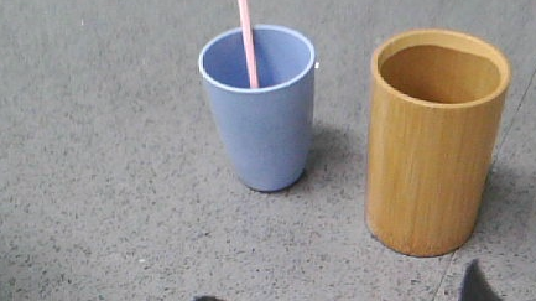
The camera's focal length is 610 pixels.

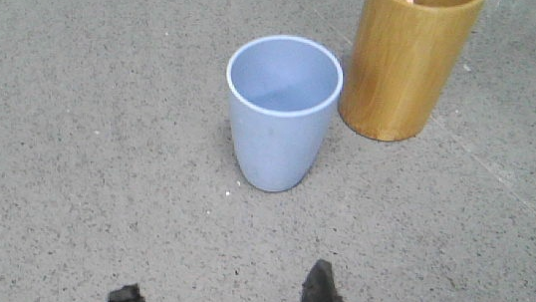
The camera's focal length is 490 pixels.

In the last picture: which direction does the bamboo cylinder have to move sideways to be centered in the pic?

left

